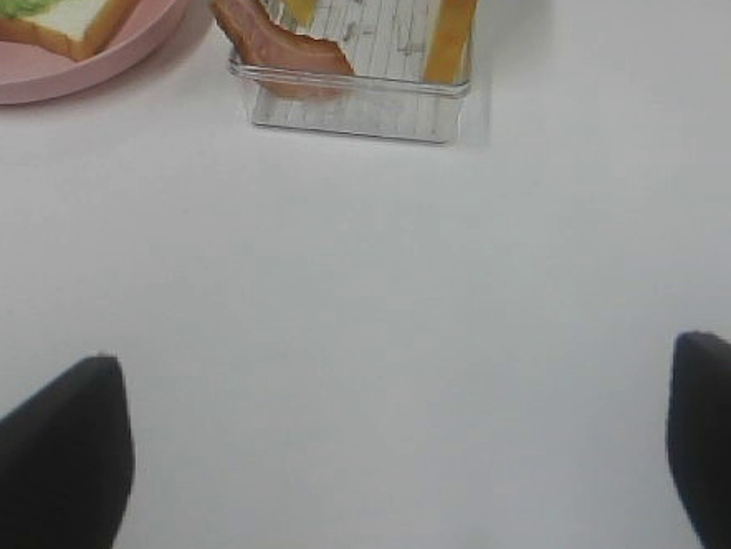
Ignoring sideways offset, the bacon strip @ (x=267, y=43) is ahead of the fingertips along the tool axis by 369 millimetres.
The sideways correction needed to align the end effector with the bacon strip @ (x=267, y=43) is 61 millimetres left.
